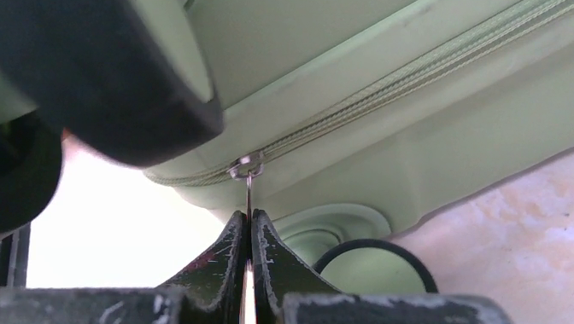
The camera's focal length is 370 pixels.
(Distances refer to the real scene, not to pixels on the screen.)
The straight-line distance between the spot at pixel column 324, row 256 and the spot at pixel column 410, row 129 is 6.8 cm.
Looking at the spot at pixel column 433, row 316 and the spot at pixel column 125, row 176, the camera sits closer to the spot at pixel column 433, row 316.
From the viewpoint of this photo, the spot at pixel column 447, row 79 is 12.4 cm away.
For the spot at pixel column 313, row 222 versus the spot at pixel column 401, row 47, closer to the camera is the spot at pixel column 401, row 47.
